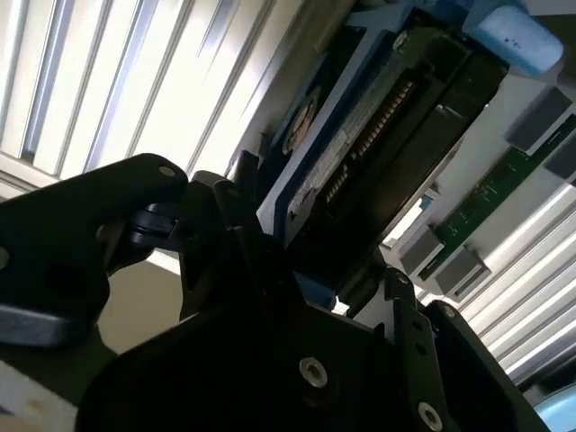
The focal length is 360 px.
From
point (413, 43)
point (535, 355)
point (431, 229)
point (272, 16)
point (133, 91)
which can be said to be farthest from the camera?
point (535, 355)

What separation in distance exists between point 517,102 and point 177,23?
8.29 inches

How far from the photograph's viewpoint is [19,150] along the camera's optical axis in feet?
0.80

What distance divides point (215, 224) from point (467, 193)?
8.24 inches

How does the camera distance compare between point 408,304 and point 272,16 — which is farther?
point 272,16

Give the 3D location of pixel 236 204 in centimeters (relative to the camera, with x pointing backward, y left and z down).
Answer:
(-10.7, 1.6, -0.4)

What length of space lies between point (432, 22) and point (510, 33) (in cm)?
3.0

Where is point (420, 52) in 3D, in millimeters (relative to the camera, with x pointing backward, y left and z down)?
(-74, -28, -35)

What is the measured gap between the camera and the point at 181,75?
21.9 centimetres

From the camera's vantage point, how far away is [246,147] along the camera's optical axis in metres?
0.24

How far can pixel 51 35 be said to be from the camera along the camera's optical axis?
0.21 metres

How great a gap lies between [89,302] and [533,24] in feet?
0.29

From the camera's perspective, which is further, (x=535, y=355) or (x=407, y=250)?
(x=535, y=355)

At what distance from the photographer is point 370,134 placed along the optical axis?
0.08m

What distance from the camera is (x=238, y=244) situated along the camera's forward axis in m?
0.09

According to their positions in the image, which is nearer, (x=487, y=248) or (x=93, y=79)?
(x=93, y=79)

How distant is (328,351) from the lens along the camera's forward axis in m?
0.07

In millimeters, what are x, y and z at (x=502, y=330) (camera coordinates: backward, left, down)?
(-327, -199, 104)

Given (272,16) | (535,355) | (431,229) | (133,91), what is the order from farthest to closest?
(535,355), (431,229), (133,91), (272,16)

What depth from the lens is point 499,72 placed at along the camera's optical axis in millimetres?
74

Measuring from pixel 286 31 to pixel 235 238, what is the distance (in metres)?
0.16

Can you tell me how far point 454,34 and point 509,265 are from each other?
0.28 meters

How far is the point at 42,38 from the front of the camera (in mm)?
209
